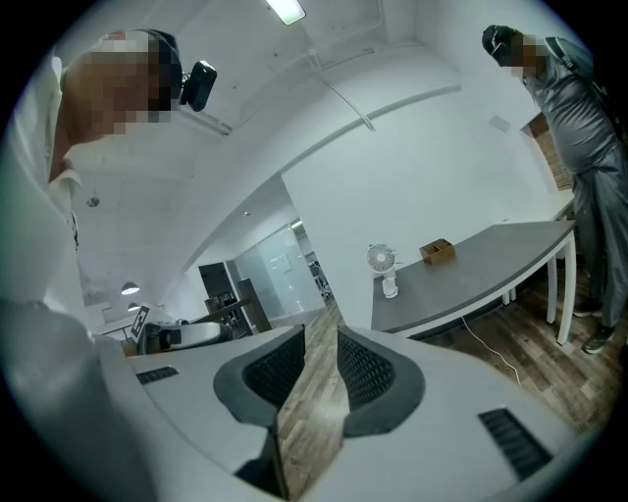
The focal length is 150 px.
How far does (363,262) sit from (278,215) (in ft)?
9.302

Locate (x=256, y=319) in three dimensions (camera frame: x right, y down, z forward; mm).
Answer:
(-850, 908, 1869)

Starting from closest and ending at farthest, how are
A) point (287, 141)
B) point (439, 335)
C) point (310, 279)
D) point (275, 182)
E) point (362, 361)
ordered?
1. point (362, 361)
2. point (439, 335)
3. point (287, 141)
4. point (275, 182)
5. point (310, 279)

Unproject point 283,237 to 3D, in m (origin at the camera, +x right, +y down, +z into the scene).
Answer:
(-0.874, -0.398, 3.640)

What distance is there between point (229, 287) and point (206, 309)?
95.0 centimetres

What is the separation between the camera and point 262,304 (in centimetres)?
417.3

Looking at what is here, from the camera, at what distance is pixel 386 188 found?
44.28 inches

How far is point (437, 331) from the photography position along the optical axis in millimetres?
1079

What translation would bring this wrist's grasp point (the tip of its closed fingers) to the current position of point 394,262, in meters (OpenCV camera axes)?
(0.374, -0.012, 0.555)

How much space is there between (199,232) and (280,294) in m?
2.522

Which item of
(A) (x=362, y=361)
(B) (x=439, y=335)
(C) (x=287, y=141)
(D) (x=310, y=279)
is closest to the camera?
(A) (x=362, y=361)

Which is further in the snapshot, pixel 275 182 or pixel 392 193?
pixel 275 182

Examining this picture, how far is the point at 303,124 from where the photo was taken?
1266 millimetres

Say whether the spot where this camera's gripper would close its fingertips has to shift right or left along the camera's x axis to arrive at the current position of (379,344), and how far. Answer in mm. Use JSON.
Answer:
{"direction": "right", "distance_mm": 42}

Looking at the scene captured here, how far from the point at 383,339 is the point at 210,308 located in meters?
3.302

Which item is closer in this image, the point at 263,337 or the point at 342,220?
the point at 263,337

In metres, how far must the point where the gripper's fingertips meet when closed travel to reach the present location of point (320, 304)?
3.576

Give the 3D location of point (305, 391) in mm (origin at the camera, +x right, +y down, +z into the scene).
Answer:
(-116, 1294, 1086)

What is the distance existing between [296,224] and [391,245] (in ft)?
8.954

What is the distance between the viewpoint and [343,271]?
133.8 centimetres

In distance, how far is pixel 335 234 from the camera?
4.364 feet

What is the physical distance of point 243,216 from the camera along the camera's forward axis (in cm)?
342.8

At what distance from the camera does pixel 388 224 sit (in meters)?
1.155

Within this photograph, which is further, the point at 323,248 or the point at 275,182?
the point at 275,182

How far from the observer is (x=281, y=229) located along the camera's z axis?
3629mm

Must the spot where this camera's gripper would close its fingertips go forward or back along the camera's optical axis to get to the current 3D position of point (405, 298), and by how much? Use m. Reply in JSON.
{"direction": "forward", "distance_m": 0.532}

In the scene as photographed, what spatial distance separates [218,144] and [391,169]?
2502mm
